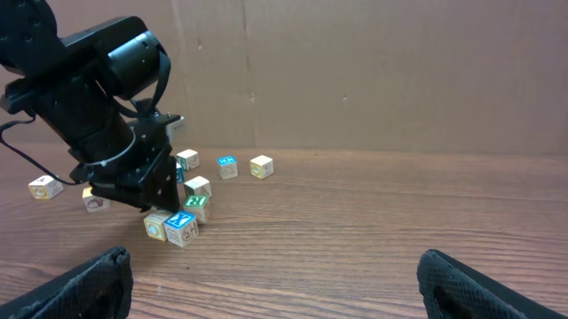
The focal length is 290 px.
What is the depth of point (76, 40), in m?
0.245
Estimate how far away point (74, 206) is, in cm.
46.5
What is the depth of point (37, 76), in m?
0.222
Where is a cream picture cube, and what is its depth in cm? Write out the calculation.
Pixel: (261, 163)
Edge pixels: (260, 156), (263, 178)
Span in the image = sqrt((263 - 260)^2 + (178 - 156)^2) = 22 px
Physical span ≈ 4.0 cm
Depth = focal length * physical span / span in the image = 290 * 4.0 / 22 = 52.7 cm
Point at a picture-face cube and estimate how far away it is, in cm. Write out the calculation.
Pixel: (196, 205)
Edge pixels: (184, 210), (209, 210)
Span in the image = 209 - 184 = 25 px
Physical span ≈ 3.4 cm
Depth = focal length * physical span / span in the image = 290 * 3.4 / 25 = 39.4 cm
